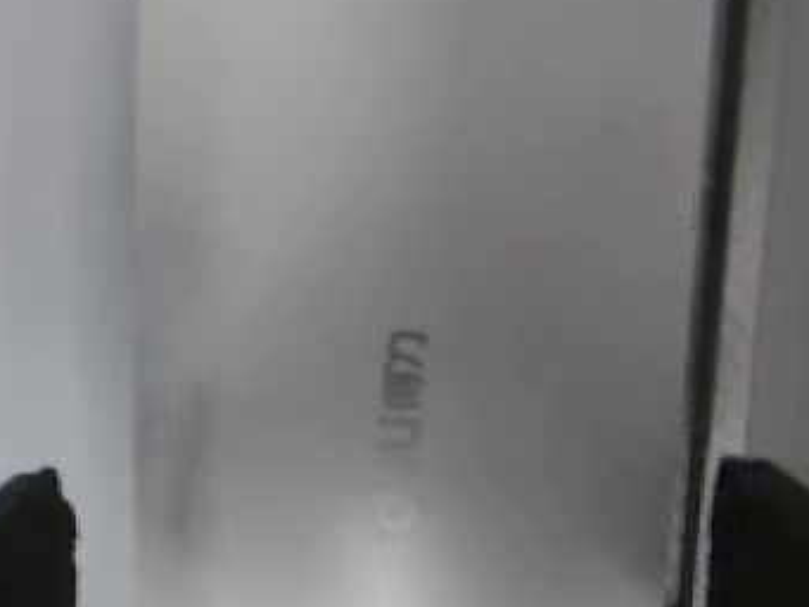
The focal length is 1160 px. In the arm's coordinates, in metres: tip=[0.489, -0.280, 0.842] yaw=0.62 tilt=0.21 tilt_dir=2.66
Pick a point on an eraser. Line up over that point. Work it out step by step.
Eraser: at (430, 344)
Spot straight below the gripper: (391, 508)
Gap right in the picture ≈ 0.005 m
Gap up in the picture ≈ 0.019 m
Picture right, in the arm's axes = (cos(yaw), sin(yaw)) = (cos(0.62), sin(0.62)) = (0.814, 0.581)
Picture up, in the arm's axes = (-sin(yaw), cos(yaw)) = (-0.581, 0.814)
Move = gap right · picture right + gap up · picture up = 0.005 · (0.814, 0.581) + 0.019 · (-0.581, 0.814) = (-0.007, 0.018) m
New position = tip + move = (0.489, -0.280) + (-0.007, 0.018) = (0.482, -0.262) m
Length of the move = √((-0.007)² + 0.018²) = 0.019 m
Already lined up (within 0.02 m)? 0.019 < 0.02, so yes
